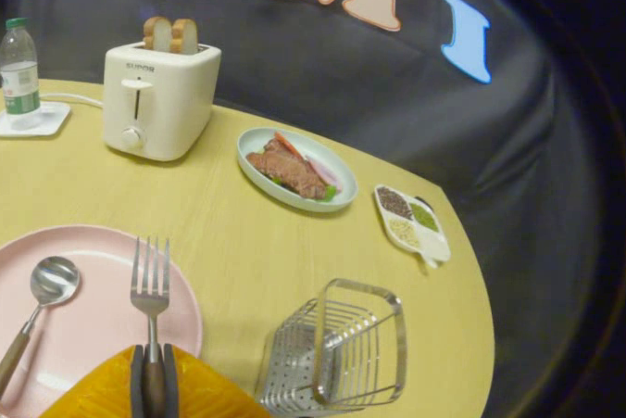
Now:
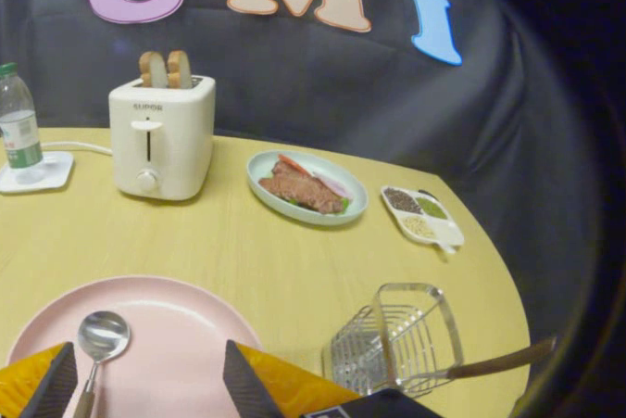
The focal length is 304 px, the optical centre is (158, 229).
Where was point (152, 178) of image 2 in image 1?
[136, 135]
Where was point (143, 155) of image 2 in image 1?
[131, 112]
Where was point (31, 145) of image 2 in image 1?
[28, 93]
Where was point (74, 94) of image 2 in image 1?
[86, 51]
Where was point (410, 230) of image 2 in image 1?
[395, 233]
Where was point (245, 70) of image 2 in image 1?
[262, 49]
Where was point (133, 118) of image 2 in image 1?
[125, 76]
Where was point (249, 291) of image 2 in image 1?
[208, 260]
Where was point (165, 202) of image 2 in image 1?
[147, 161]
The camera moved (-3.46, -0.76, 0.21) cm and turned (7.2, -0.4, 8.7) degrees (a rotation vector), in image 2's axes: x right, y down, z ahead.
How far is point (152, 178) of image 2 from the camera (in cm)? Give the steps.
Match in image 1: (136, 135)
Lens distortion: too large to triangulate
Depth ≈ 40.4 cm
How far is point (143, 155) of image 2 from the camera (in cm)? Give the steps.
Match in image 1: (131, 112)
Lens distortion: too large to triangulate
Depth ≈ 39.7 cm
